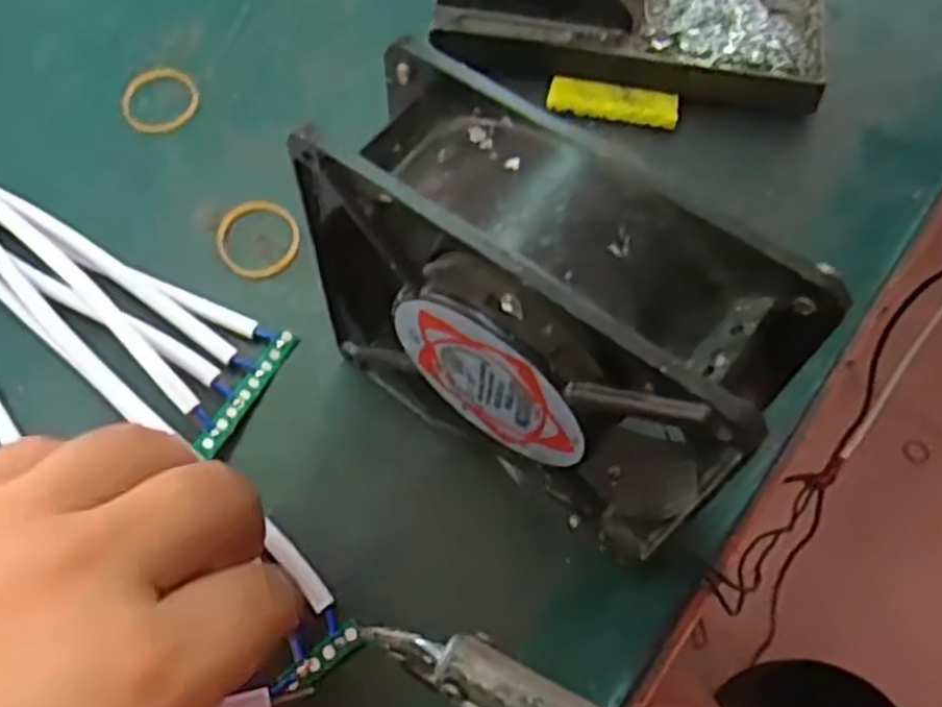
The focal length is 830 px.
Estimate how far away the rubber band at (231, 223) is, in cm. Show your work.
Endpoints: (215, 240), (301, 240)
True size ≈ 3.2 cm
Size in pixels = 301 − 215 = 86 px
Depth = focal length × true size / size in pixels = 830 × 3.2 / 86 = 30.9 cm
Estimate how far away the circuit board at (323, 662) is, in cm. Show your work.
Endpoints: (274, 701), (359, 627)
True size ≈ 3.2 cm
Size in pixels = √((359 − 274)² + (701 − 627)²) = 113 px
Depth = focal length × true size / size in pixels = 830 × 3.2 / 113 = 23.5 cm
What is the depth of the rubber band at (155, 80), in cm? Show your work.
Endpoints: (119, 102), (201, 101)
True size ≈ 3.4 cm
Size in pixels = √((201 − 119)² + (102 − 101)²) = 82 px
Depth = focal length × true size / size in pixels = 830 × 3.4 / 82 = 34.4 cm
